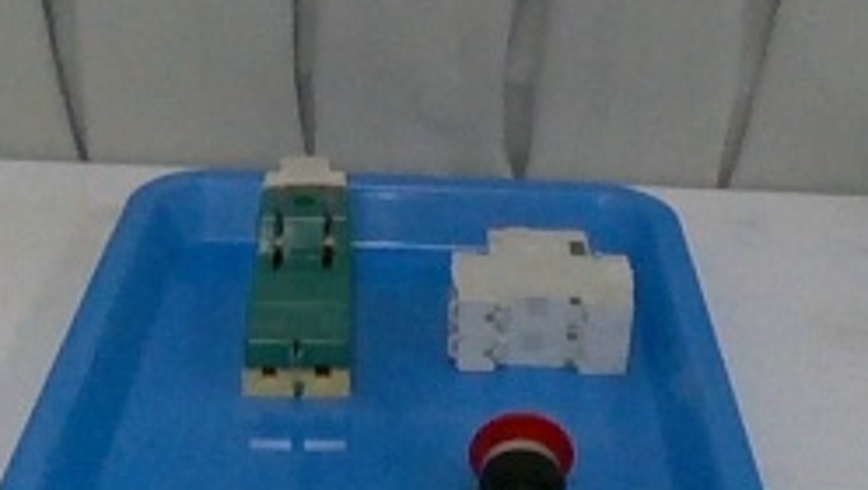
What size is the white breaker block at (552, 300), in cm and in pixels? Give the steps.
Physical size ~ 7.5 cm
Edge pixels: (453, 298), (631, 303)
Size in pixels = sqrt((631 - 453)**2 + (303 - 298)**2) = 178 px
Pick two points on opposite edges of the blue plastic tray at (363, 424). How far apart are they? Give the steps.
Physical size ~ 26.4 cm
Edge pixels: (31, 412), (745, 438)
Size in pixels = sqrt((745 - 31)**2 + (438 - 412)**2) = 714 px
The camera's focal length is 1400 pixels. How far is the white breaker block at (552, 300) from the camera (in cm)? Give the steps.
Depth = focal length * physical size / size in pixels = 1400 * 7.5 / 178 = 59.0 cm
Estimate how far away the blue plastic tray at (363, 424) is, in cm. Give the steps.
Depth = focal length * physical size / size in pixels = 1400 * 26.4 / 714 = 51.8 cm
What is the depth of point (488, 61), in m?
0.71
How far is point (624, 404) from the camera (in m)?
0.58
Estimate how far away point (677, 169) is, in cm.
75.4
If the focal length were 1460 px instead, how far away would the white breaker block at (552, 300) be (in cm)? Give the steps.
Depth = focal length * physical size / size in pixels = 1460 * 7.5 / 178 = 61.5 cm
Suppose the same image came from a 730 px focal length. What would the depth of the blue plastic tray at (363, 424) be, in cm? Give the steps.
Depth = focal length * physical size / size in pixels = 730 * 26.4 / 714 = 27.0 cm
